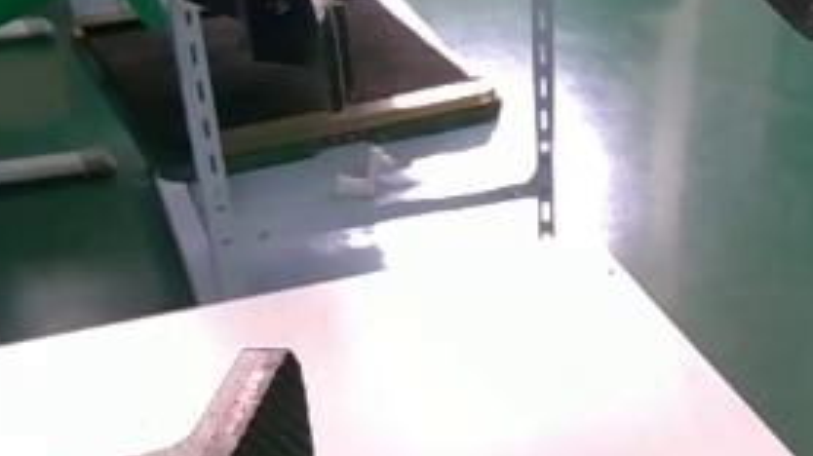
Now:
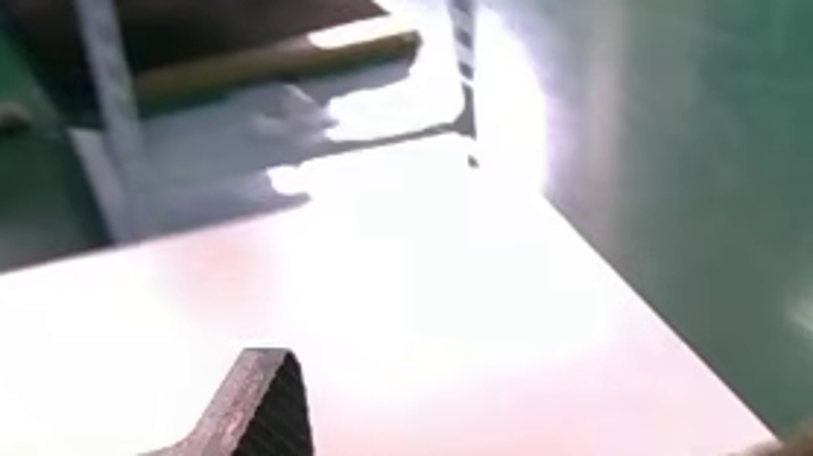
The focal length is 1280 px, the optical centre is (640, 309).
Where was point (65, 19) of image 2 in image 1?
[164, 76]
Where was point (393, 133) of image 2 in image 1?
[470, 193]
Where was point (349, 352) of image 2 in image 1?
[419, 409]
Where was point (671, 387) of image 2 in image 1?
[738, 454]
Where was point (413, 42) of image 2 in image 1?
[492, 105]
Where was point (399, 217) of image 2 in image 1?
[483, 284]
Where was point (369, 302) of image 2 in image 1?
[454, 367]
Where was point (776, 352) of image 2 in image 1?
out of view
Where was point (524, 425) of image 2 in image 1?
out of view
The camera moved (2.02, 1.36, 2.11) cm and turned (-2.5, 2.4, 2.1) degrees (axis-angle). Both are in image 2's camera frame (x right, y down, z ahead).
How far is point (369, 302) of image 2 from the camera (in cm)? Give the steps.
Match in image 1: (454, 367)
Lens distortion: small
Without the rotation = (454, 367) rotated by (2.5, -2.4, -2.1) degrees = (400, 319)
Shift in x = 400 - 369 = 31 px
Pixels from centre = 400 - 640 = -240 px
Depth = (focal length × move right - pixels from centre × move ahead) / shift = (1280 × 2.02 - (-240) × 2.11) / 31 = (2585.6 - (-506.4)) / 31 = 3092 / 31 = 99.7 cm
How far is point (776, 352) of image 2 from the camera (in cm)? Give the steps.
Match in image 1: out of view, so can't triangulate
Estimated depth ≈ 203.4 cm
